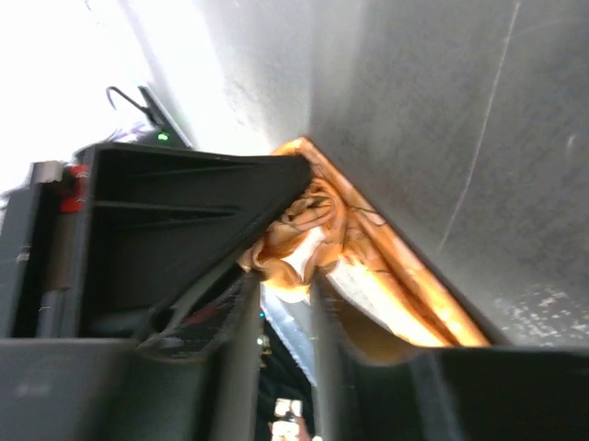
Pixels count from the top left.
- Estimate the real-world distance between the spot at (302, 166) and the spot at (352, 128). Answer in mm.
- Somewhere around 36 millimeters.
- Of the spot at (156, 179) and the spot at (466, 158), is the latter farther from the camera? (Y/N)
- N
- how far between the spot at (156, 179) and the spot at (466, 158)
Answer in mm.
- Around 105 millimeters, point to point.
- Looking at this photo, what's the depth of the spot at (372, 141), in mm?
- 105 millimeters.
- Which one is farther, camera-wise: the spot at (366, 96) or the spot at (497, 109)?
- The spot at (366, 96) is deeper.
